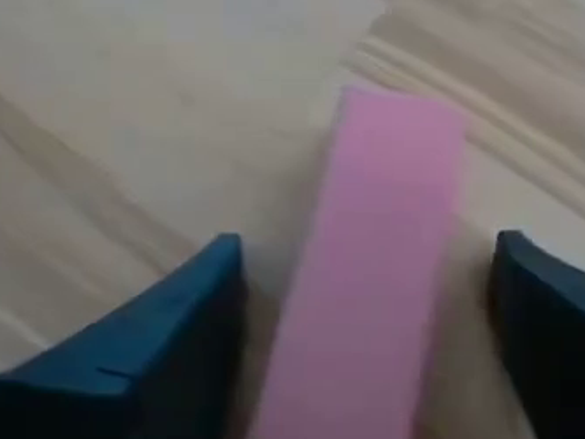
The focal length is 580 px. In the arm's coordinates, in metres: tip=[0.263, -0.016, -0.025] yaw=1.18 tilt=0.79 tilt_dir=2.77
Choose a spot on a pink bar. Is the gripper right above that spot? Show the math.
Pink bar: pixel (371, 267)
Going straight down, the gripper lands at: (374, 260)
Offset right in the image ≈ -0.002 m
Offset up in the image ≈ -0.004 m
Image right, in the arm's axes = (cos(yaw), sin(yaw)) = (cos(1.18), sin(1.18)) = (0.381, 0.925)
Image up, in the arm's axes = (-sin(yaw), cos(yaw)) = (-0.925, 0.381)
Move = offset right × image right + offset up × image up = -0.002 × (0.381, 0.925) + (-0.004) × (-0.925, 0.381) = (0.003, -0.003) m
Target = tip + move = (0.263, -0.016) + (0.003, -0.003) = (0.266, -0.019) m
Length of the move = √(0.003² + (-0.003)²) = 0.004 m
Lined up (within 0.02 m)? 0.004 < 0.02, so yes
